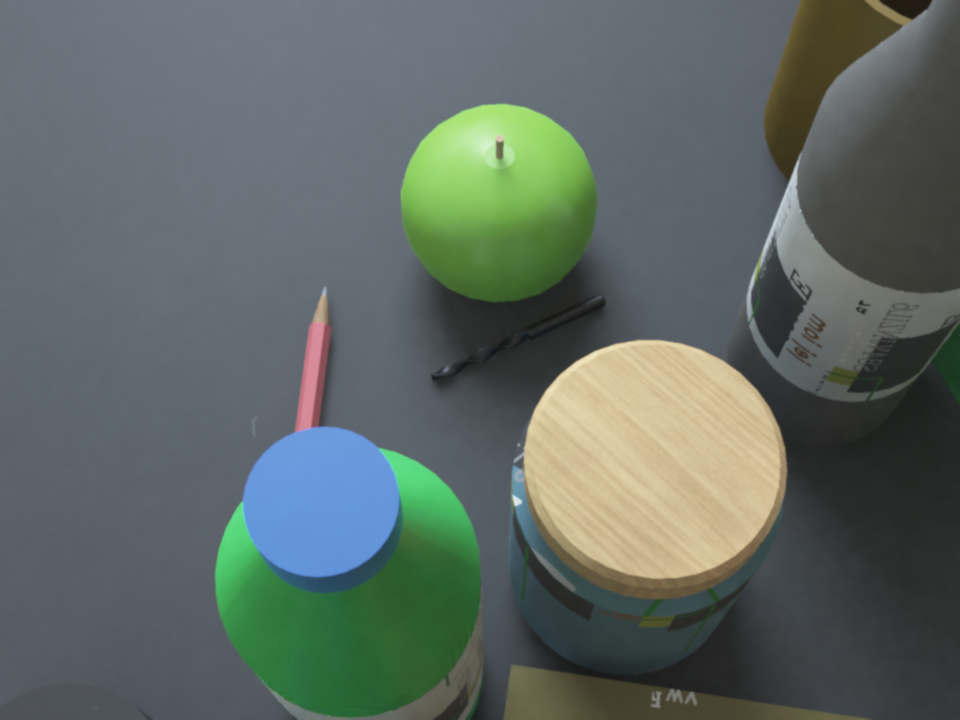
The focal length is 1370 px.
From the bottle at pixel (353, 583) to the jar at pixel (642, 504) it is 3.7 in.
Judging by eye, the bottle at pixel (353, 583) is 10.5 in from the camera.
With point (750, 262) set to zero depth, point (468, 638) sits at -6.3 in.
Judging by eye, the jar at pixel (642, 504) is 13.2 in from the camera.
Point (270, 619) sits 11.4 in from the camera.
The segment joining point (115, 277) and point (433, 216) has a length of 4.9 in.
